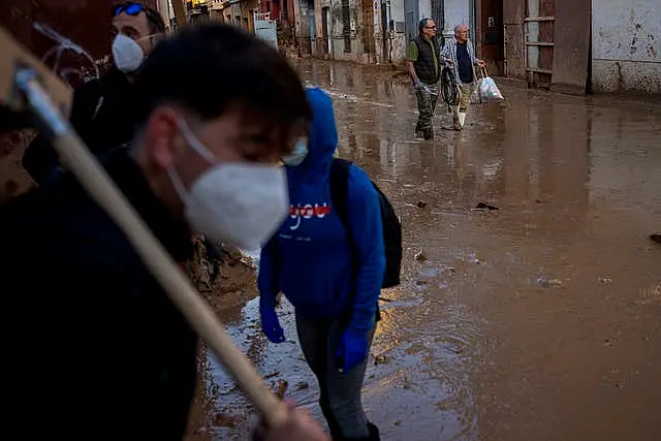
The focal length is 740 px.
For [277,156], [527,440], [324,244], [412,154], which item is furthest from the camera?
[412,154]

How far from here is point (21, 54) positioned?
3.51ft

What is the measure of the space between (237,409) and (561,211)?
13.4 feet

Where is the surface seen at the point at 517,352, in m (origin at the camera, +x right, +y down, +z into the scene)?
(1.05, 0.74, 4.16)

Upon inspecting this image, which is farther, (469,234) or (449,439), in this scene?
(469,234)

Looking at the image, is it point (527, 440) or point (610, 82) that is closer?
point (527, 440)

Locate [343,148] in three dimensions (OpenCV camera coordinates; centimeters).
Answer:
(19, -107, 1098)

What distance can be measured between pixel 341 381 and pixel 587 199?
16.3 feet

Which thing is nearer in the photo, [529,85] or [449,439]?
[449,439]

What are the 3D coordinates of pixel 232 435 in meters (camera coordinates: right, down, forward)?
(-0.47, 1.02, 3.54)

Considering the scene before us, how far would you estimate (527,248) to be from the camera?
19.2 ft

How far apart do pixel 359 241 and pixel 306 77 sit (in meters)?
22.9

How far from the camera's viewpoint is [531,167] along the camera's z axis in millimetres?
8578

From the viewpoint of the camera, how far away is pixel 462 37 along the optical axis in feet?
36.1

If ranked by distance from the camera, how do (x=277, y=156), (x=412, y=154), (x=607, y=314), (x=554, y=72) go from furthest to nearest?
(x=554, y=72), (x=412, y=154), (x=607, y=314), (x=277, y=156)

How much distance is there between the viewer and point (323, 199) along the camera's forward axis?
262 centimetres

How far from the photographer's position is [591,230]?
6.16 meters

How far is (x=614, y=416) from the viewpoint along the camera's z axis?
3502 mm

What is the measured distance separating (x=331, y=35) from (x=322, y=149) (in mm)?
33040

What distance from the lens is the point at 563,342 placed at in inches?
167

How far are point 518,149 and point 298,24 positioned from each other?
31691 mm

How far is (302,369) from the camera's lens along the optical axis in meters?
4.13

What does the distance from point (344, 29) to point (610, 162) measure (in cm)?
2551
